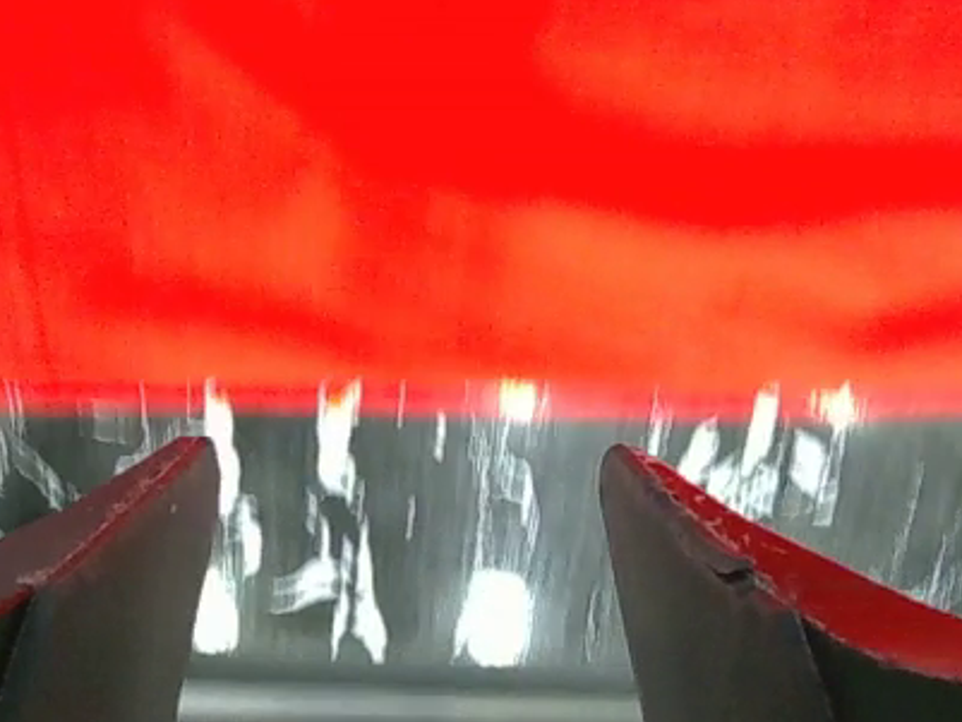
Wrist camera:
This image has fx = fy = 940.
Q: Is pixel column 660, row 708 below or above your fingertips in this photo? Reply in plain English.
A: Pixel column 660, row 708 appears below the fingertips in the photo.
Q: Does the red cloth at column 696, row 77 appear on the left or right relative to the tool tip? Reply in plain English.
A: That's right.
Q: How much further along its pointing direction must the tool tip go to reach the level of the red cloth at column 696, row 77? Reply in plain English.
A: About 114 mm.
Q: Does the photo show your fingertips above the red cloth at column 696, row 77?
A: No.
